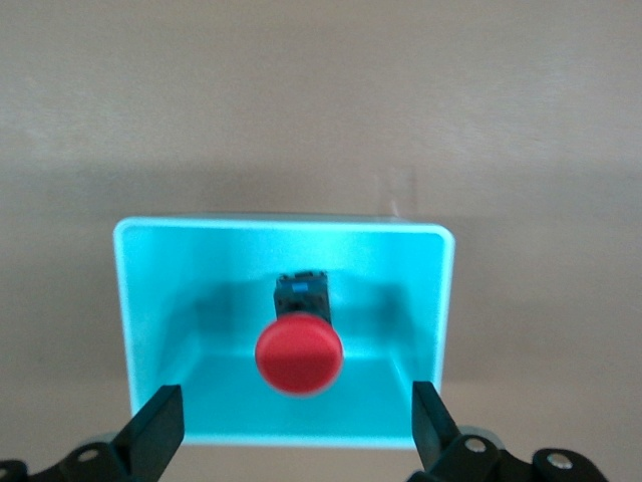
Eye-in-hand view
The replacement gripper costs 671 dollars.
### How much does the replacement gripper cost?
671 dollars

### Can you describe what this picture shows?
A red mushroom-style push button with a black body sits in a bright cyan container on a plain greyish-beige surface, with two black gripper fingers at the bottom edge.

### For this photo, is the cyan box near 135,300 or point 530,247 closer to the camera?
The cyan box near 135,300.

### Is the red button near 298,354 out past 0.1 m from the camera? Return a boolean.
True

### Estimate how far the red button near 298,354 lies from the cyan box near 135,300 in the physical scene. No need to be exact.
Approx. 0.08 m.

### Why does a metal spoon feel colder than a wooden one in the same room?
Metal conducts heat away from your hand faster than wood does.

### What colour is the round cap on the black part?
The round cap is red.

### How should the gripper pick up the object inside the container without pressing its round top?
Grip it by the sides of its black body and keep the fingers off the round top.

